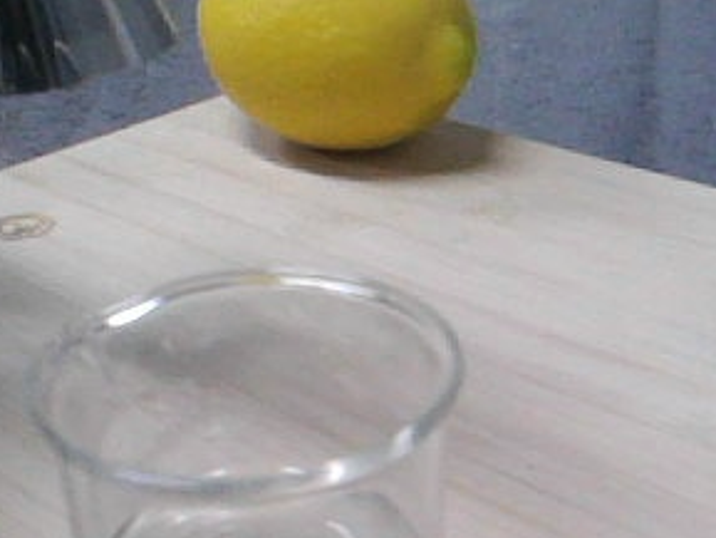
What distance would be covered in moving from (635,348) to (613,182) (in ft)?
0.316

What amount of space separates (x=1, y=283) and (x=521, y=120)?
8.71 inches

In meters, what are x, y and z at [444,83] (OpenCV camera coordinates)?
(0.024, -0.051, 0.341)

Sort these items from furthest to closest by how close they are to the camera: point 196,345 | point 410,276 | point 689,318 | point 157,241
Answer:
point 157,241 → point 410,276 → point 689,318 → point 196,345

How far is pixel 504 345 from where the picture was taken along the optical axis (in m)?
0.260

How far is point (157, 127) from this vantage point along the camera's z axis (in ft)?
1.284

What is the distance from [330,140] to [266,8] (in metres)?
0.040

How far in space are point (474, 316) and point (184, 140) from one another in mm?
143

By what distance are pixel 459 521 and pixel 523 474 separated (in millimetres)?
19

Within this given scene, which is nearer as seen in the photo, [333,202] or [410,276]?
[410,276]

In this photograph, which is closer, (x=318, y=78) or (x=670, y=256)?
(x=670, y=256)

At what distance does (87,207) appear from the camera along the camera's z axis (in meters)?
0.336

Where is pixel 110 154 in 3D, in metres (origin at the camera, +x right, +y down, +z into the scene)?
(-0.074, -0.034, 0.370)

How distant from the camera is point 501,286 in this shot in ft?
0.939

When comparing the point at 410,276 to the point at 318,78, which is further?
the point at 318,78

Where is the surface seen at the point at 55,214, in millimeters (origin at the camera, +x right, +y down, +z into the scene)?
(-81, -14, 331)

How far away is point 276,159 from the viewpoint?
36.5cm

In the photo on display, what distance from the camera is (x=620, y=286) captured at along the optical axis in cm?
28.5

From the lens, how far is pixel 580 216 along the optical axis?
0.323 metres

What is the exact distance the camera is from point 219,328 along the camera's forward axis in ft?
0.643

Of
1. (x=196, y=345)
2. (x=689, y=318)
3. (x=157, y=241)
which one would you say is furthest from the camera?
(x=157, y=241)

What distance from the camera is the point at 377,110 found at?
1.115ft

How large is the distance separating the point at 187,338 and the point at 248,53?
0.171 m
